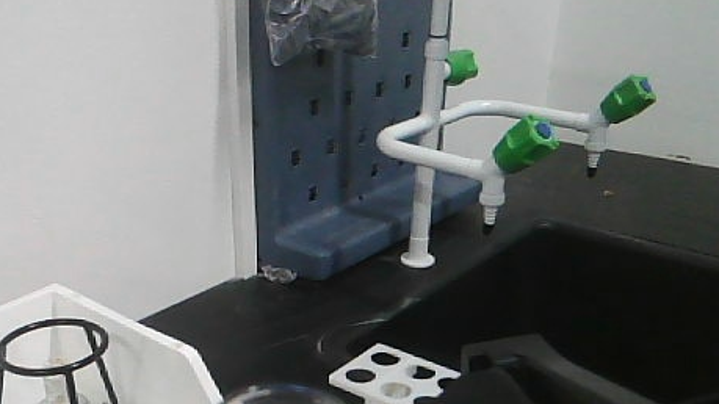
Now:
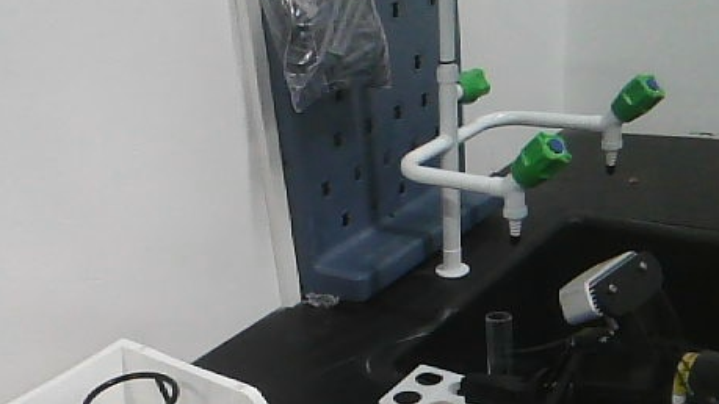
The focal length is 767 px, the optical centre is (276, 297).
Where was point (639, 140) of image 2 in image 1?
[618, 156]
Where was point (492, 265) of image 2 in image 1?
[459, 258]
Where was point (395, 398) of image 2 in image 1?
[347, 375]
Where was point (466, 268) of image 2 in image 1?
[431, 259]
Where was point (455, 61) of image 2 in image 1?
[445, 37]
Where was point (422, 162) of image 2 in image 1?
[400, 137]
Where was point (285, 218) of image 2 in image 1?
[250, 183]
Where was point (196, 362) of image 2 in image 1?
[137, 320]
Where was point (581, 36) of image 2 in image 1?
[571, 44]
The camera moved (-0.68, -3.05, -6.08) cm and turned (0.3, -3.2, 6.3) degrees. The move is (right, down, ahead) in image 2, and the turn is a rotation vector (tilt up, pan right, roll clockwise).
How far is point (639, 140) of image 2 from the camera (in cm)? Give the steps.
Match in image 1: (618, 156)
Lens distortion: small
Corrected for the turn = (618, 156) rotated by (-0.3, 3.2, -6.3) degrees = (652, 116)
Parallax in y = 116 - 140 = -24 px
Pixels from centre = 116 - 297 = -181 px
Depth = (focal length * move down - pixels from centre * move ahead) / parallax = (767 * (-3.05) - (-181) * (-6.08)) / (-24) = (-2339.35 - 1100.48) / (-24) = -3439.83 / (-24) = 143.3 cm
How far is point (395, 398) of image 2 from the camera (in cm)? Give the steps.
Match in image 1: (347, 375)
Lens distortion: small
Corrected for the turn = (347, 375) rotated by (-0.3, 3.2, -6.3) degrees = (399, 369)
Parallax in y = 369 - 398 = -29 px
Pixels from centre = 369 - 297 = 72 px
Depth = (focal length * move down - pixels from centre * move ahead) / parallax = (767 * (-3.05) - 72 * (-6.08)) / (-29) = (-2339.35 - (-437.76)) / (-29) = -1901.59 / (-29) = 65.6 cm
